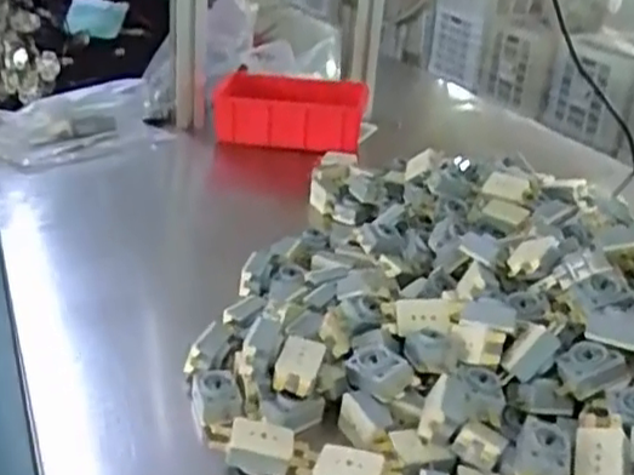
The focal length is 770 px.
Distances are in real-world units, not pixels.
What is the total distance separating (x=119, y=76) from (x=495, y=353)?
2.319 feet

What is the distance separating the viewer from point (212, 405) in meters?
0.498

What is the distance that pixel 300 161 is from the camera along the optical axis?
42.22 inches

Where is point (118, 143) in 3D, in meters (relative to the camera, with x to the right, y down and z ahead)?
(-0.258, -0.122, 0.992)

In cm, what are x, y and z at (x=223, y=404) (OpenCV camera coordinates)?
(-6.1, 10.8, 49.9)

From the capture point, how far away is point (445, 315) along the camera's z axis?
0.566m

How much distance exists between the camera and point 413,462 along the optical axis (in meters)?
0.466

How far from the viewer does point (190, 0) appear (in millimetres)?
1093

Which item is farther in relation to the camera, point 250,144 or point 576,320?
point 250,144

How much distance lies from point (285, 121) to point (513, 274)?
0.517 meters

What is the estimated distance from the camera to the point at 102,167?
98.8 cm

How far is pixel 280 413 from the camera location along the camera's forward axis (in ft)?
1.638

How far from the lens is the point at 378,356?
20.17 inches

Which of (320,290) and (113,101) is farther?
(113,101)

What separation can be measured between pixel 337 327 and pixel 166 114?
703 millimetres

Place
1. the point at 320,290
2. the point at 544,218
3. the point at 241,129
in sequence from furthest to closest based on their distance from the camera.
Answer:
1. the point at 241,129
2. the point at 544,218
3. the point at 320,290

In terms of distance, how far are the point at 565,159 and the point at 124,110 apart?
0.635m

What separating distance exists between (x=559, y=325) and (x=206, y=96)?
78.8cm

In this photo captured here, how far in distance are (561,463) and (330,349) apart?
0.540 feet

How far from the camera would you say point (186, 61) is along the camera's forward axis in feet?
3.824

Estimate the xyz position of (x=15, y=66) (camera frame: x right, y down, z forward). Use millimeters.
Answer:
(-423, -240, 1066)

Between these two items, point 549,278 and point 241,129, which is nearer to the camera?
point 549,278

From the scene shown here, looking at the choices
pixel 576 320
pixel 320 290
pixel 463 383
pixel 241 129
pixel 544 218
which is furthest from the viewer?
pixel 241 129
